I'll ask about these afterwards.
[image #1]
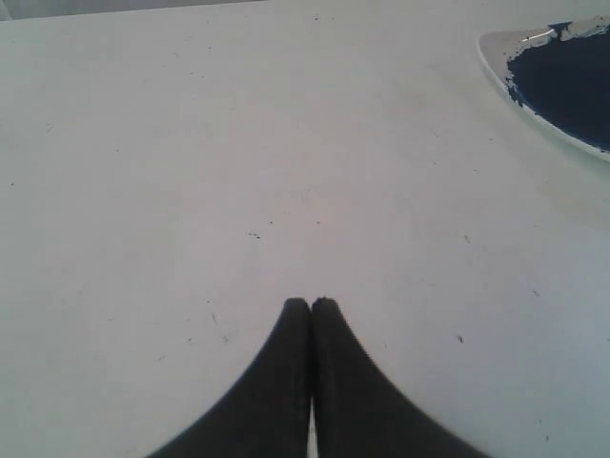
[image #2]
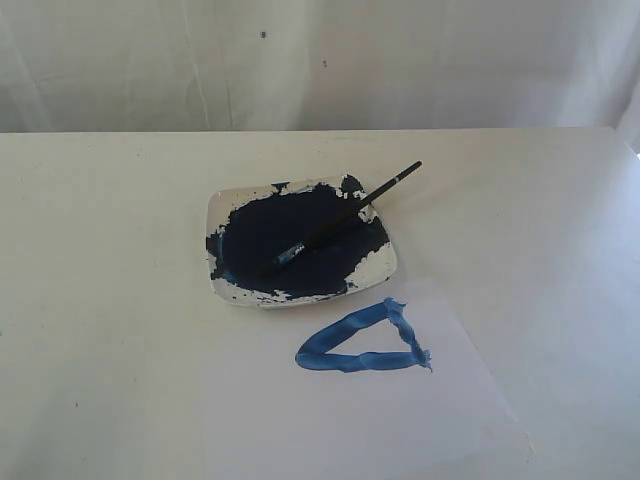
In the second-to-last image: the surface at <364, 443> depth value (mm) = 62
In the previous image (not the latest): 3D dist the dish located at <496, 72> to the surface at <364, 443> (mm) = 440
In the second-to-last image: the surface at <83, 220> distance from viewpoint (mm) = 317
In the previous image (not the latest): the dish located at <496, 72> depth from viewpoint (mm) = 437
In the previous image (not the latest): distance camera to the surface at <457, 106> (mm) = 414
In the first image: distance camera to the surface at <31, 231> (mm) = 311
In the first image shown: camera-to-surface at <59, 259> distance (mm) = 293
